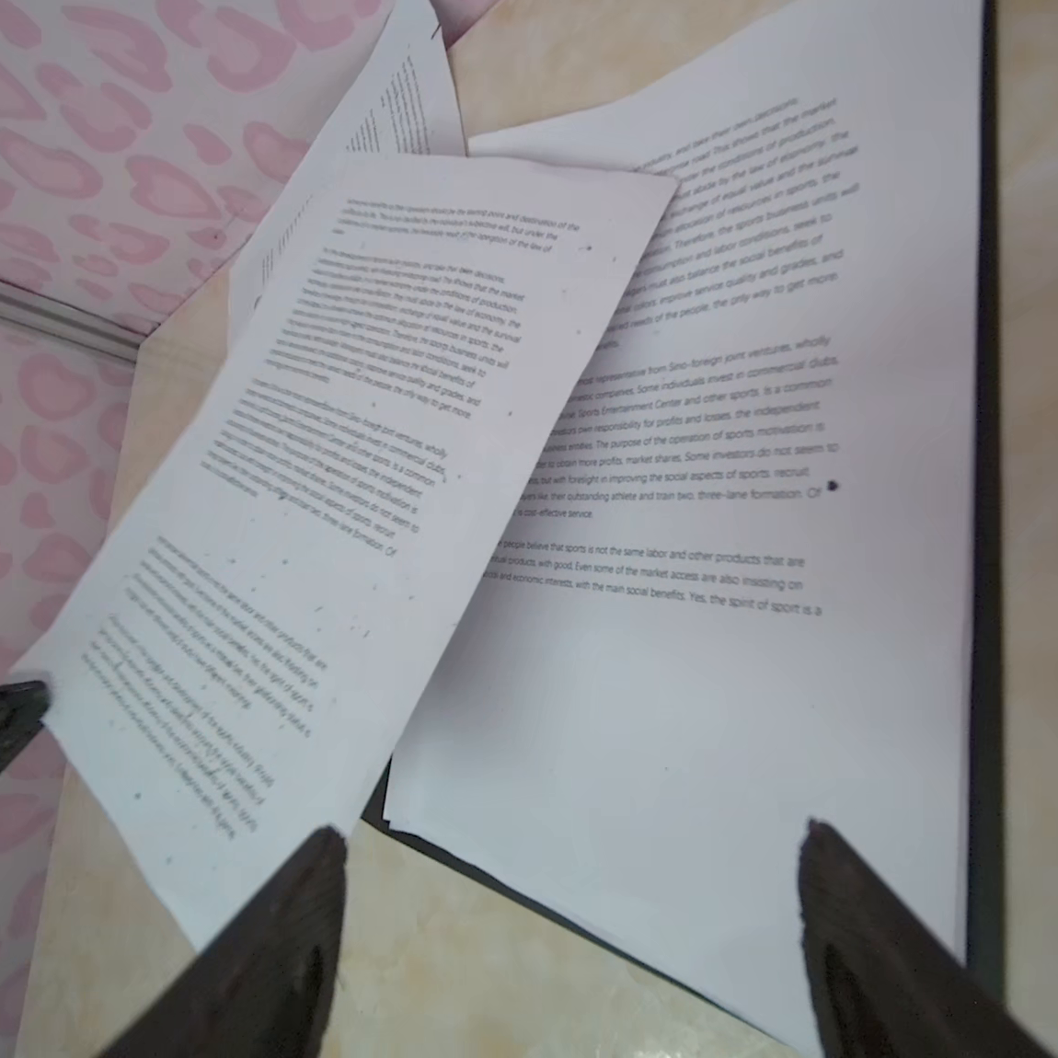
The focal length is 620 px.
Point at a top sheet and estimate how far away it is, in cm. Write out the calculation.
Pixel: (703, 676)
Edges: (673, 976), (692, 62)
Size in pixels = √((692 - 673)² + (976 - 62)²) = 914 px
Physical size ≈ 30.6 cm
Depth = focal length × physical size / size in pixels = 620 × 30.6 / 914 = 20.8 cm
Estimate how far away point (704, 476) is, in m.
0.209
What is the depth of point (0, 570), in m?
0.658
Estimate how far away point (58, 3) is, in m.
0.397
